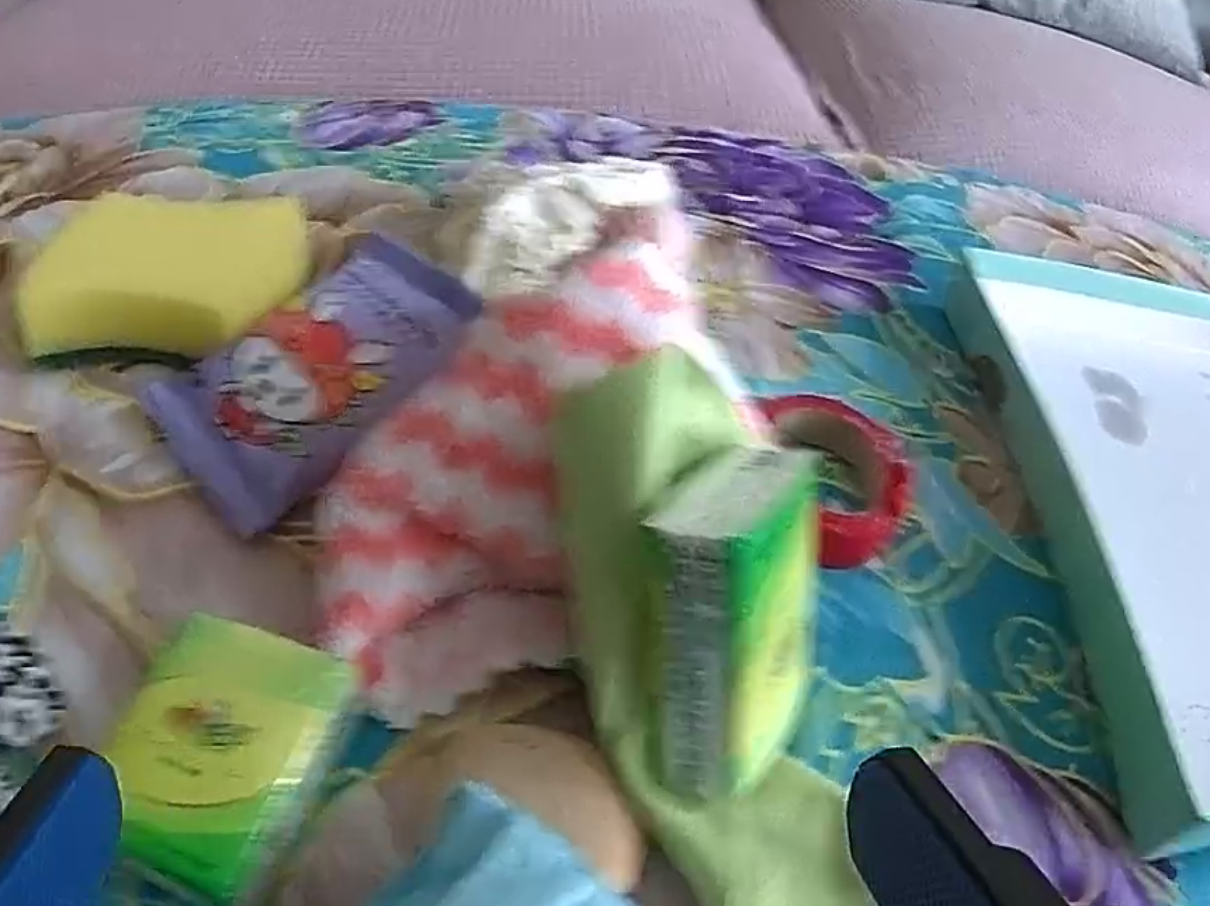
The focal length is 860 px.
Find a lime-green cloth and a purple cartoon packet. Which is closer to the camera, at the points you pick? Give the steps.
Lime-green cloth: pixel (766, 864), depth ~ 16.9 cm
Purple cartoon packet: pixel (274, 408), depth ~ 24.2 cm
Compare the depths: 16.9 < 24.2
Answer: lime-green cloth
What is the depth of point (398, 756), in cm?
19.7
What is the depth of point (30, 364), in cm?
27.6
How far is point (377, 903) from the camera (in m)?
0.15
